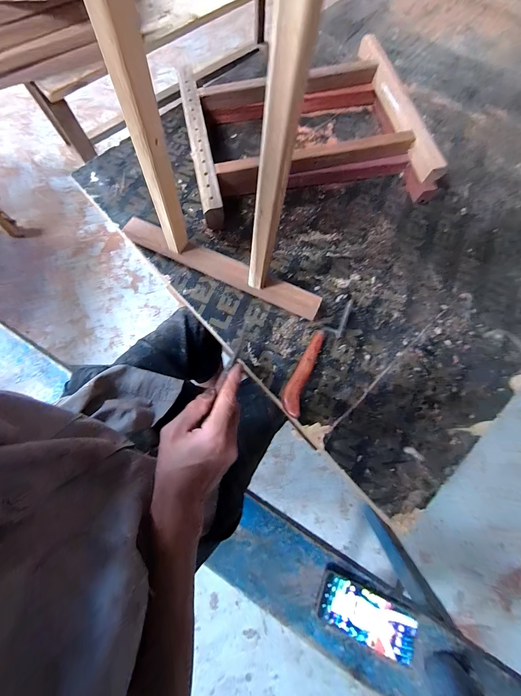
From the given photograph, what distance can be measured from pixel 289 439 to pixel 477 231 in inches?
31.85

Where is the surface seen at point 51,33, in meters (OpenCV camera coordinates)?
(-0.394, -0.591, 0.426)

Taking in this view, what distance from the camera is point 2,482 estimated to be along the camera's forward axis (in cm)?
20.8

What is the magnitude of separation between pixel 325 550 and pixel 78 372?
577 millimetres

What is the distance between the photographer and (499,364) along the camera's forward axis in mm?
419

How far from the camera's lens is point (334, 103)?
0.493m

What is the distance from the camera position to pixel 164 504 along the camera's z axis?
0.933 ft

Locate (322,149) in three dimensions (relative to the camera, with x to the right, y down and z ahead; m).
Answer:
(0.095, -0.319, 0.414)

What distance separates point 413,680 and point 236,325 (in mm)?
657

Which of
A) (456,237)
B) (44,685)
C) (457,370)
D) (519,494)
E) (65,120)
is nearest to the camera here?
(44,685)

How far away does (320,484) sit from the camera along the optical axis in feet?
3.398

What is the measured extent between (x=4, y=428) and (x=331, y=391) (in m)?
0.369

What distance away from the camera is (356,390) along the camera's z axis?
40.7 centimetres

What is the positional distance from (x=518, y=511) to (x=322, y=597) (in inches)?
33.49

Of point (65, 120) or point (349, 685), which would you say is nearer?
point (65, 120)

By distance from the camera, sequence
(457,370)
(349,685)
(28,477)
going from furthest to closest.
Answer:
(349,685) → (457,370) → (28,477)

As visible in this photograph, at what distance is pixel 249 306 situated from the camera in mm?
425

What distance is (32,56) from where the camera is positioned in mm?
441

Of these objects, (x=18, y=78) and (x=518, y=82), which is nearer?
(x=18, y=78)

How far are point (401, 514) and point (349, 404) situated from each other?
5.45 inches

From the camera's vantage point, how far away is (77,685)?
177mm

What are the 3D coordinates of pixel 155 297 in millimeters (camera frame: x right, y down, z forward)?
(-461, -229, 1144)
